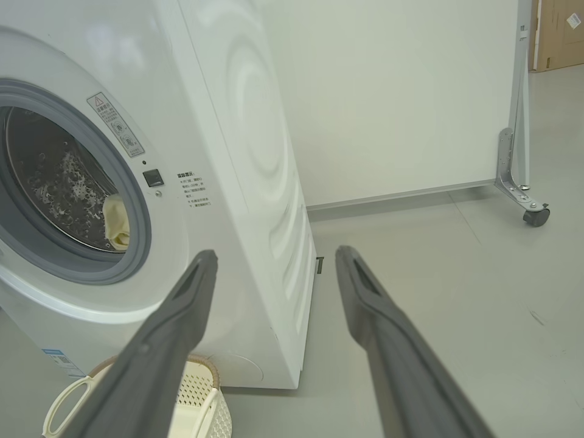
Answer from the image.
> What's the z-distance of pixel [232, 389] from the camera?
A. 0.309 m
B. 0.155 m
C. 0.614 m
C
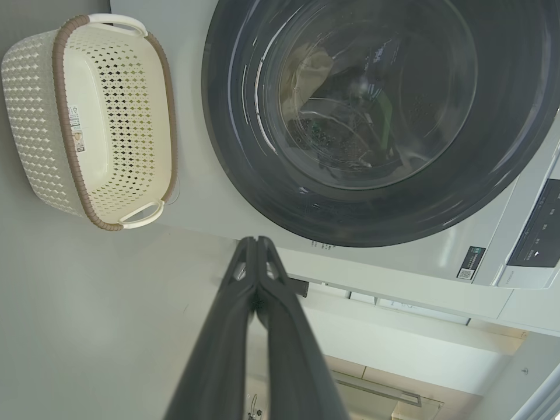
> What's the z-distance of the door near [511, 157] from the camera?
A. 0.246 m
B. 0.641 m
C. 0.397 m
C
